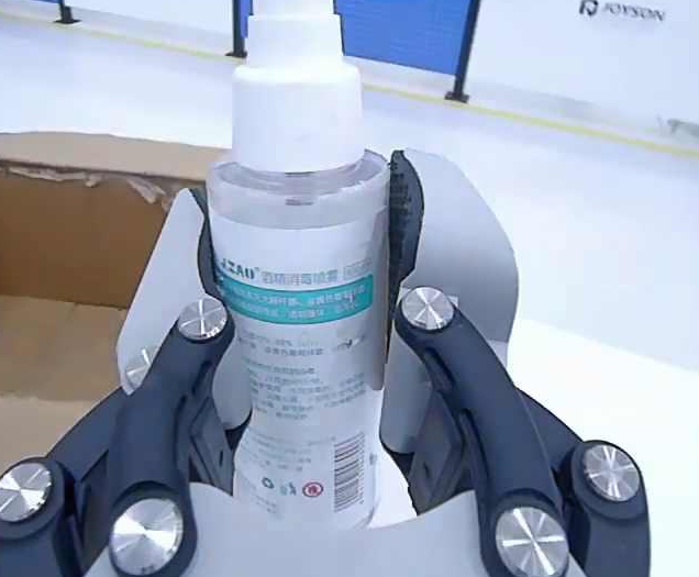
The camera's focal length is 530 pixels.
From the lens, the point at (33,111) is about 229.4 cm away.
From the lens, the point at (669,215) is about 212.8 cm away.
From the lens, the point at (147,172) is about 45.3 cm away.
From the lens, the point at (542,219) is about 199.1 cm away.
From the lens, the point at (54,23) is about 326.6 cm away.
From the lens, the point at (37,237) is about 47.9 cm away.
